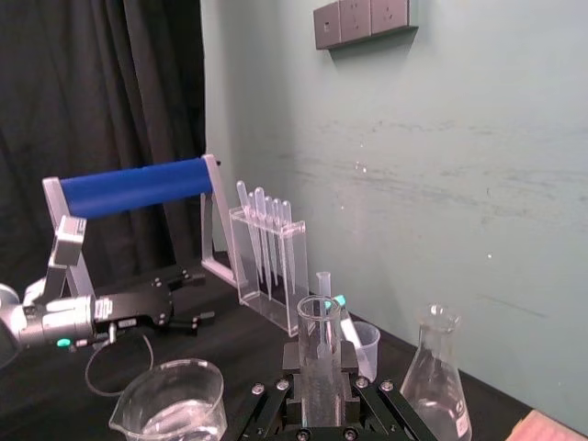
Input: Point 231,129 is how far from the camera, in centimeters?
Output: 138.5
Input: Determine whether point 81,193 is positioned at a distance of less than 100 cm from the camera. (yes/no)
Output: Yes
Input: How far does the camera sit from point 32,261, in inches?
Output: 45.3
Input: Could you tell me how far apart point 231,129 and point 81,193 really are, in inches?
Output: 33.9
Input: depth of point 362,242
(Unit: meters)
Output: 0.972
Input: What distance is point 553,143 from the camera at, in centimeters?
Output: 57.1
